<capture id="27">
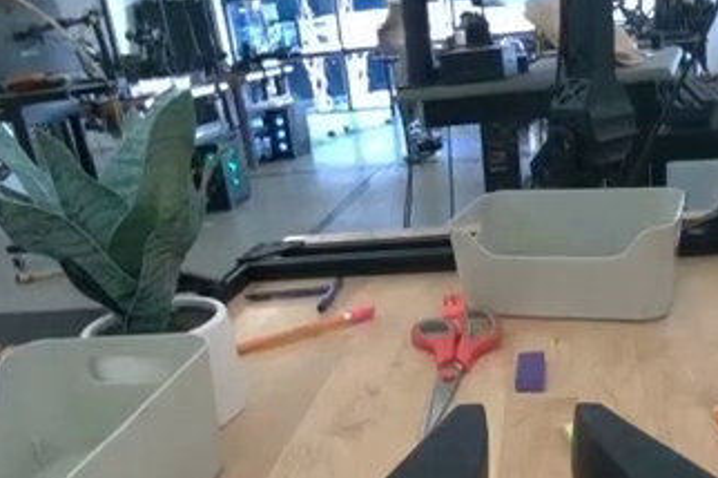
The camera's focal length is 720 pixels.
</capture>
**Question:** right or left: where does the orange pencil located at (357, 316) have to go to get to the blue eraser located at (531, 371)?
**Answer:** right

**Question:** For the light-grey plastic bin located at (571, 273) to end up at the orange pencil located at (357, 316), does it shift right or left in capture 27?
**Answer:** left

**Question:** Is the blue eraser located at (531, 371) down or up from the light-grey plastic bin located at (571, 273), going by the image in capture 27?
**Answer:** down

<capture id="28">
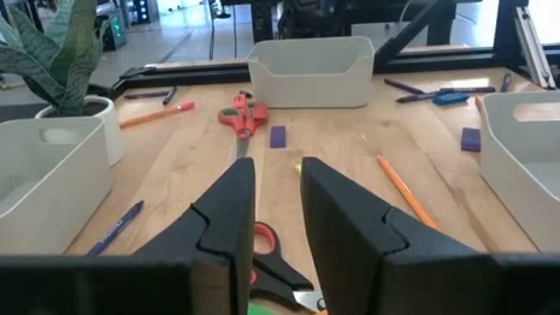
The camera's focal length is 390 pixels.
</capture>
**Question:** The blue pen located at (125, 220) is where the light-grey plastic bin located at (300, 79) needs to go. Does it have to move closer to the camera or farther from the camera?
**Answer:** closer

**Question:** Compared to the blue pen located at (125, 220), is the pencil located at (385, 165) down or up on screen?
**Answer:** up

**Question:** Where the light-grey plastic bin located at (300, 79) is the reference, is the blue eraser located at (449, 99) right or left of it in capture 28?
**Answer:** right

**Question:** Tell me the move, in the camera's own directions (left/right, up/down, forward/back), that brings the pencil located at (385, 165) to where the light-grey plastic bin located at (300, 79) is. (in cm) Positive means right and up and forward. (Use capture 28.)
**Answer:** [-7.3, 10.4, 14.3]

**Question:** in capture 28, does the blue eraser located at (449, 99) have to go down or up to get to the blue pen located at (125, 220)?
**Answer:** down

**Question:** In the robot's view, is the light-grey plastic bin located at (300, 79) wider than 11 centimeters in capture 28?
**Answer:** Yes

